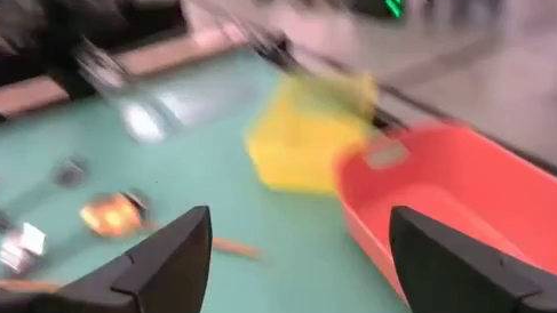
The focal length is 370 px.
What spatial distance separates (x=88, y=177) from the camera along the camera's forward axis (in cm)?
49.4

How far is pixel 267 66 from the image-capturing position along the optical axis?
73.2 cm

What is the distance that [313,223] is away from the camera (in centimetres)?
38.4

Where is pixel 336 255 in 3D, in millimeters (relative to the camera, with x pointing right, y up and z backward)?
(54, -93, -348)

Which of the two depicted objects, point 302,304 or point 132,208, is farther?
point 132,208

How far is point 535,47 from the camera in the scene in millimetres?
2654

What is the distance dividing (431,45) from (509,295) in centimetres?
317.6

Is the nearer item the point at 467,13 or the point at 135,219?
the point at 135,219

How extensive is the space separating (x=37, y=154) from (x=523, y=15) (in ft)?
12.292

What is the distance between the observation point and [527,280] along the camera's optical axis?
6.6cm

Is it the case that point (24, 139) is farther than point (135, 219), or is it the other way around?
point (24, 139)

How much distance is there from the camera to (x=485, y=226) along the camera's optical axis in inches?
13.70

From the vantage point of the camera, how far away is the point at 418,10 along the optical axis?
11.910 ft

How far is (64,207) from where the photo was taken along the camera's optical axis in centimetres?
44.9

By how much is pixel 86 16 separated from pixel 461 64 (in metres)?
2.594

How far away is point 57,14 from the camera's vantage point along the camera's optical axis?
1.588ft

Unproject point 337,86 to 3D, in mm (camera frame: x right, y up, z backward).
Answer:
(81, 96, -519)

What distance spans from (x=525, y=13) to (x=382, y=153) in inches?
145.87

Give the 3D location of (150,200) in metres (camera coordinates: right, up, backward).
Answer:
(-0.154, -0.053, -0.441)

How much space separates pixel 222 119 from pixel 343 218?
0.279 meters

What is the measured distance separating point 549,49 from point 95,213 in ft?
10.177

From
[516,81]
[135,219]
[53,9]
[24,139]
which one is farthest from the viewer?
[516,81]

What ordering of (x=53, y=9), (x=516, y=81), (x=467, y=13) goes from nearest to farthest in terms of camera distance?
(x=53, y=9)
(x=516, y=81)
(x=467, y=13)
